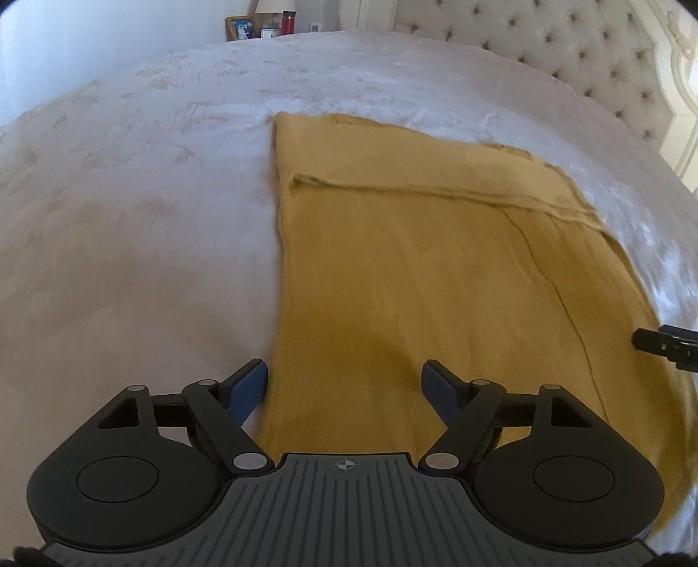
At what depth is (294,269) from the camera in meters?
0.176

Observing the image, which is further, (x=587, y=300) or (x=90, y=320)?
(x=587, y=300)

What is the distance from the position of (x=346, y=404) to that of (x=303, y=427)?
2.1 cm

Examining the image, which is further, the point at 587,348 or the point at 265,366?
the point at 587,348

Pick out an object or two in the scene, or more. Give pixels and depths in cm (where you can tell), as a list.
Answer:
- red bottle (287, 22): 95.0 cm
- white bedspread (130, 196): 19.8 cm
- mustard-yellow knitted garment (415, 261): 19.5 cm
- tufted cream headboard (567, 47)

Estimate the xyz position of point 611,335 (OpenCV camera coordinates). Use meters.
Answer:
(0.203, 0.033, 0.180)

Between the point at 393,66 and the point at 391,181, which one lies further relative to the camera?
the point at 393,66

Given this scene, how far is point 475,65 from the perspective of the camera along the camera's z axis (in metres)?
0.760

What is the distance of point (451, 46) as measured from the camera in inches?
32.86

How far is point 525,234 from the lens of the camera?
24.3 centimetres

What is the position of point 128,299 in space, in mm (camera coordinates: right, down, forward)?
(-114, 4, 142)

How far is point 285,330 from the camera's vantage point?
0.149 metres

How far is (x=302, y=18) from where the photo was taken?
110.2 cm

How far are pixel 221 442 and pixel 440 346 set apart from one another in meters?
0.120

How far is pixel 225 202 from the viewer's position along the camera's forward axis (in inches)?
8.16

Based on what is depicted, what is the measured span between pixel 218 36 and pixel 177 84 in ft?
3.638

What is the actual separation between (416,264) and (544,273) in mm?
110

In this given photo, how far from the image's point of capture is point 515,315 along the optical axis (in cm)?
17.8
